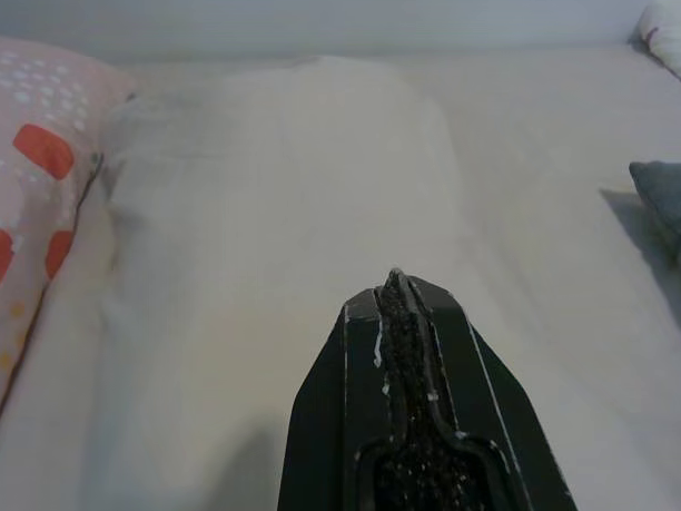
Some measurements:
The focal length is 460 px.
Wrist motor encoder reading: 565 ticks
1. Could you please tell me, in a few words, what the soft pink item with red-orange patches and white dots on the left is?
A pillow
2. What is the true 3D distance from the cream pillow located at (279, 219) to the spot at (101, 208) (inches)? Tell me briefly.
The distance is about 14.4 inches.
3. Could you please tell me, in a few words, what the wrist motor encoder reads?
565 ticks
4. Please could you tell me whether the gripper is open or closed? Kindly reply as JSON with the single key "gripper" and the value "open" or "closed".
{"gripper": "closed"}
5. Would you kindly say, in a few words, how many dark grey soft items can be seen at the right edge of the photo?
One
